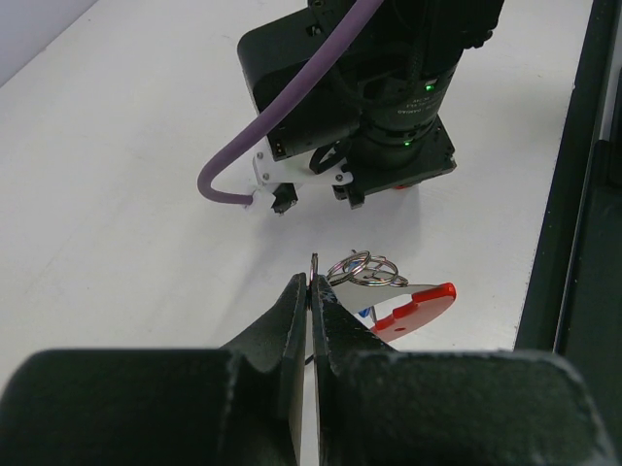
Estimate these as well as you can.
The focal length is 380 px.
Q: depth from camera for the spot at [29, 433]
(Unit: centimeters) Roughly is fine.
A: I'd estimate 3 centimeters.
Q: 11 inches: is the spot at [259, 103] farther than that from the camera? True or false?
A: false
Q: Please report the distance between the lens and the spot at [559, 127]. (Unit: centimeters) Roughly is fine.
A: It's 43 centimeters away.
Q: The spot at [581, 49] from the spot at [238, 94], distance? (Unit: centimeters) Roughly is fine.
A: The distance is about 45 centimeters.
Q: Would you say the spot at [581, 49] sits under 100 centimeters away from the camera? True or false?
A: true
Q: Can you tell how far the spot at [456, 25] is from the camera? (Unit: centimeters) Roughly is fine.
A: I'd say 16 centimeters.
